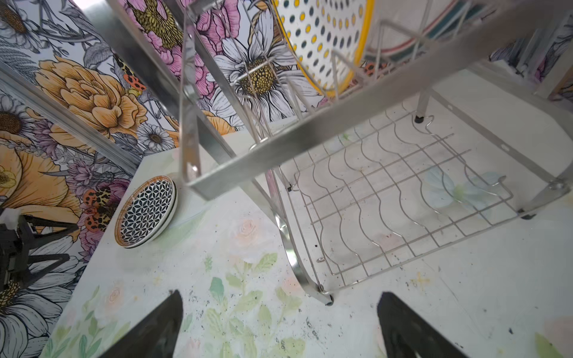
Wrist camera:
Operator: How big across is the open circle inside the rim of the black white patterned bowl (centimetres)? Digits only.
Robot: 19.3
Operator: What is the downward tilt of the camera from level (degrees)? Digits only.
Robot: 50
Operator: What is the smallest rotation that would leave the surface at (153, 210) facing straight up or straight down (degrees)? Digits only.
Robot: 1
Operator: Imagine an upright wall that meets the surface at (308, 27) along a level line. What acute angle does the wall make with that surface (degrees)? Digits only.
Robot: 44
